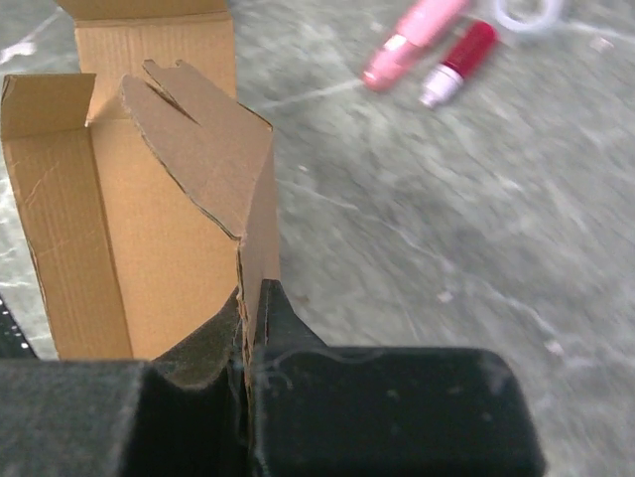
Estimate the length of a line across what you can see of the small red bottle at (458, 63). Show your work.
True span ≈ 6.1 cm
Endpoints: (425, 104), (491, 26)
Apparent span = √((491 − 425)² + (104 − 26)²) = 102 px
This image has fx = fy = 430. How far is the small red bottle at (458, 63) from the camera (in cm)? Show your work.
Depth = focal length × true span / apparent span = 430 × 6.1 / 102 = 25.7 cm
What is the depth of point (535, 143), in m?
0.277
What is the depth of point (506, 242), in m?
0.280
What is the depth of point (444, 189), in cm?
28.6
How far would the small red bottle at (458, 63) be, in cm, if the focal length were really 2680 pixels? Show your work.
Depth = focal length × true span / apparent span = 2680 × 6.1 / 102 = 160.3 cm
